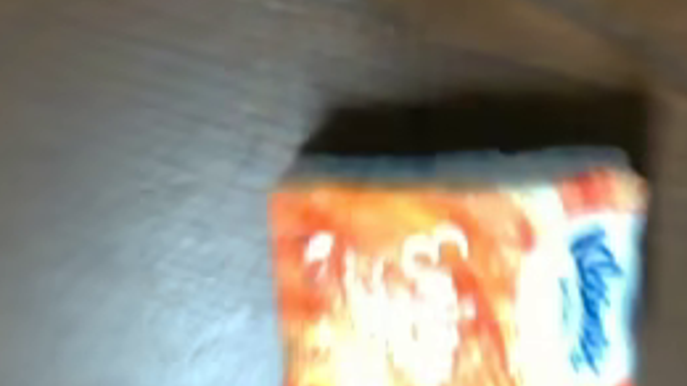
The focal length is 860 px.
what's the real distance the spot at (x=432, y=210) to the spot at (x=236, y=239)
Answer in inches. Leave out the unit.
2.3
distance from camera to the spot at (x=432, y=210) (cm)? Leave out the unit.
16.7
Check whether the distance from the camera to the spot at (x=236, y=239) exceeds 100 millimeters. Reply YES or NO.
YES
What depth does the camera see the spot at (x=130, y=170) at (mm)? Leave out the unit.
204
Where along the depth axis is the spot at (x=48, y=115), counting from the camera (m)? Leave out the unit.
0.202
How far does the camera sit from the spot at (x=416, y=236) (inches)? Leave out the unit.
6.6
